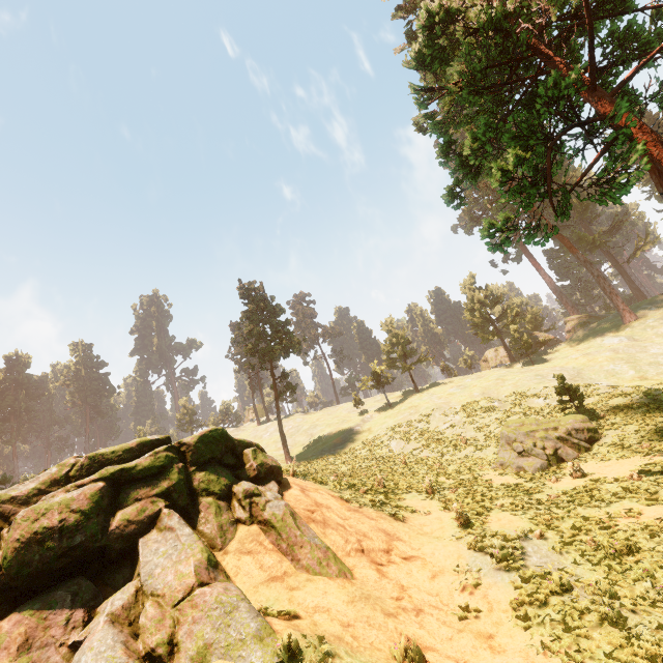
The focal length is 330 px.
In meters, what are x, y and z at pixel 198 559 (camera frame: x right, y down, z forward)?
(-3.33, 5.72, 8.30)

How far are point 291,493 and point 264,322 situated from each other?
102ft

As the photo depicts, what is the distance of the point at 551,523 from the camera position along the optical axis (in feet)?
39.4

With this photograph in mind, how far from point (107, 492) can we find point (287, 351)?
30.6m

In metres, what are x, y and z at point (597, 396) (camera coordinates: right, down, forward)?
(21.79, 5.31, 27.19)

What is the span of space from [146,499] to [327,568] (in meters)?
5.72

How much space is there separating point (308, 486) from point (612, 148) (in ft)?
66.2

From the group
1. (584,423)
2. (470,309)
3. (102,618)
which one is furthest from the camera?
(470,309)

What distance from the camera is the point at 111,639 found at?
657cm

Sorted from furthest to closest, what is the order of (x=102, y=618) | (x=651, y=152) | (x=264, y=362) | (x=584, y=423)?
(x=264, y=362), (x=584, y=423), (x=651, y=152), (x=102, y=618)

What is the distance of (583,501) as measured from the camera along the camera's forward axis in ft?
43.5

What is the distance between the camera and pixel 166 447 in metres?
11.0

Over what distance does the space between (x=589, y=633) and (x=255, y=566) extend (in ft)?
26.6

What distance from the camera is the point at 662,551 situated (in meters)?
9.38

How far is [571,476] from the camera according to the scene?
52.2 ft

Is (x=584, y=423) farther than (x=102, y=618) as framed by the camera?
Yes

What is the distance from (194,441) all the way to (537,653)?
35.2 feet

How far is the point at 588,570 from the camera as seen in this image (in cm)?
954

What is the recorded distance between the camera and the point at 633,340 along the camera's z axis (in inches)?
1583

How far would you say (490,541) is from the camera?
36.8ft

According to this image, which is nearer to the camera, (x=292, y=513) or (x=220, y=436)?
(x=292, y=513)

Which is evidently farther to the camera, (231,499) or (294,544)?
(231,499)

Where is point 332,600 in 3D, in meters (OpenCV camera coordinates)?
(0.01, 6.85, 8.45)
